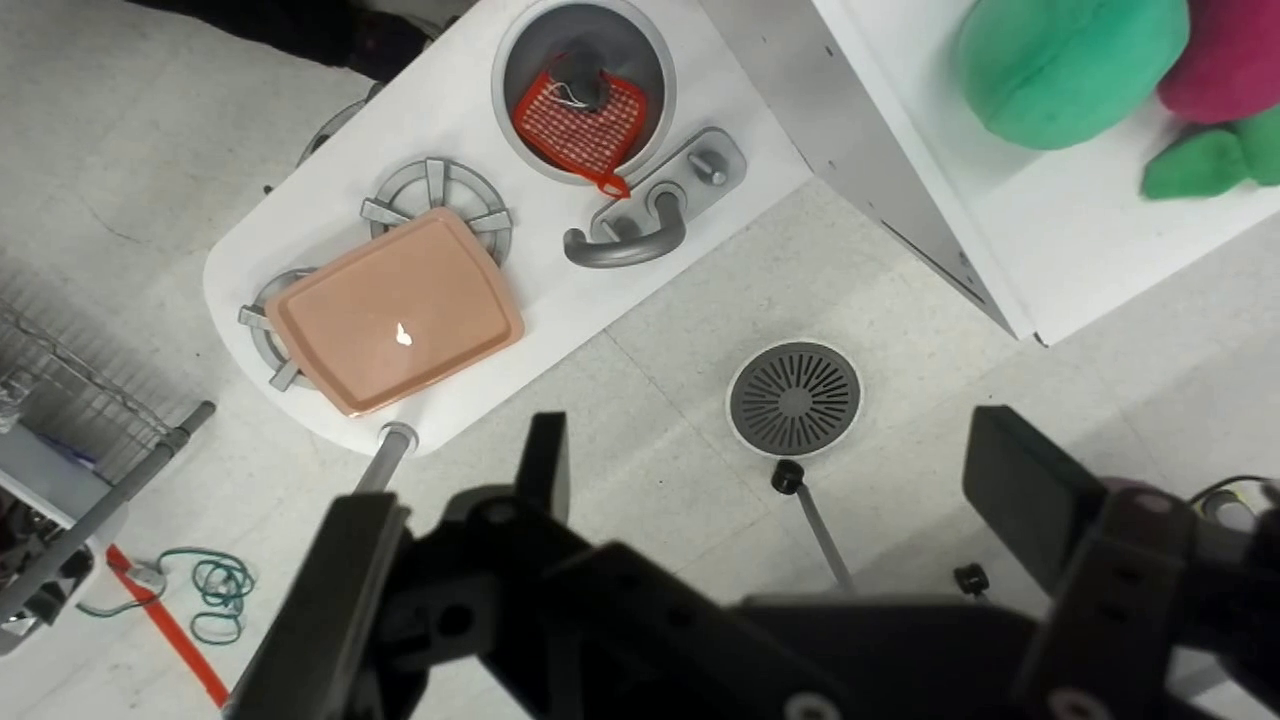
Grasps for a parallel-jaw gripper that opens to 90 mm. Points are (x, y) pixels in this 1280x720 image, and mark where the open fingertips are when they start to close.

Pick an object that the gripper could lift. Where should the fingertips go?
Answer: [[621, 222], [627, 273]]

